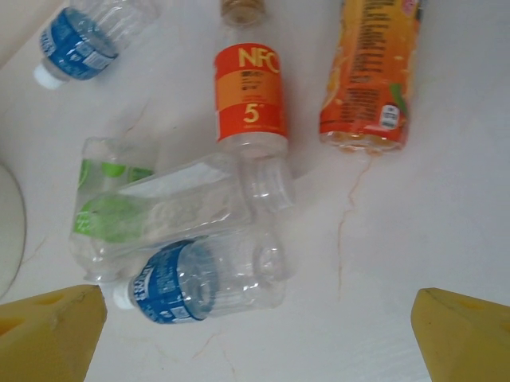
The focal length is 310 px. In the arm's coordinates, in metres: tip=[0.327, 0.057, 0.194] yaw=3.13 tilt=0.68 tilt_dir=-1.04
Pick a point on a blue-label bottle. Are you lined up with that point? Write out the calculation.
Blue-label bottle: pixel (191, 278)
Spot straight below the gripper: (339, 252)
Offset right in the picture ≈ -0.112 m
Offset up in the picture ≈ -0.022 m
Picture right, in the arm's axes = (cos(yaw), sin(yaw)) = (cos(3.13), sin(3.13)) = (-1.000, 0.012)
Picture up, in the arm's axes = (-sin(yaw), cos(yaw)) = (-0.012, -1.000)
Move = offset right × picture right + offset up × picture up = -0.112 × (-1.000, 0.012) + (-0.022) × (-0.012, -1.000) = (0.112, 0.021) m
Goal = tip + move = (0.327, 0.057) + (0.112, 0.021) = (0.439, 0.078) m
Length of the move = √(0.112² + 0.021²) = 0.114 m
Lined up (within 0.02 m)? 0.114 ≥ 0.02, so no
